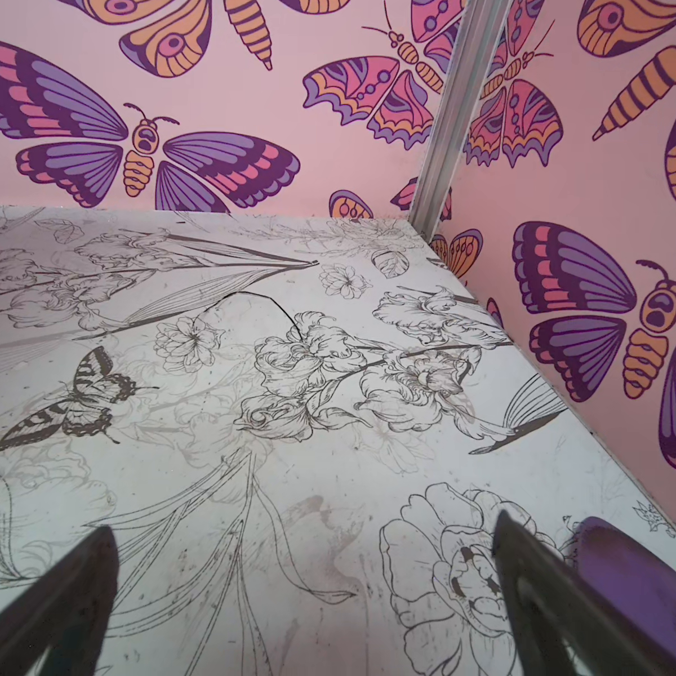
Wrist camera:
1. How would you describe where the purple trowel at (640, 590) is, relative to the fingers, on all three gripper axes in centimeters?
Go 16.8 cm to the right, 10.5 cm down and 5.1 cm forward.
